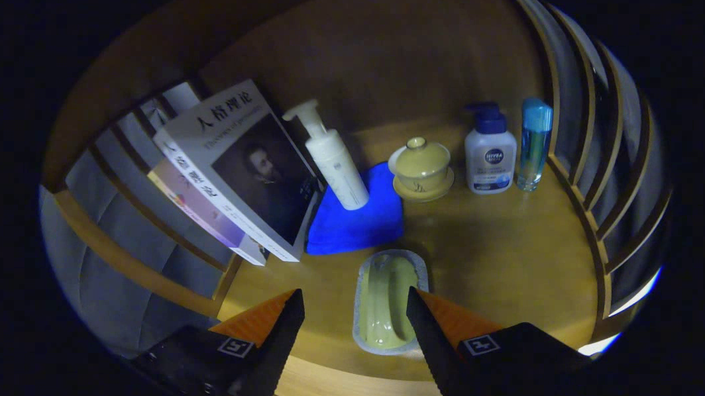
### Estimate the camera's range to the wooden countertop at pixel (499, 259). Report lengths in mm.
187 millimeters or so.

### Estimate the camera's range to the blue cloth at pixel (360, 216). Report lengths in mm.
290 millimeters or so.

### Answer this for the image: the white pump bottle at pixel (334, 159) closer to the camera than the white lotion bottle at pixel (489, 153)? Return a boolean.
False

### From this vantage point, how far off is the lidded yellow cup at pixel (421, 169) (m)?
Depth: 0.250 meters.

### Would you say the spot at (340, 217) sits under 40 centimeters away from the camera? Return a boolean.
True

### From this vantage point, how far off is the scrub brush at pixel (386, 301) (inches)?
6.2 inches, roughly.

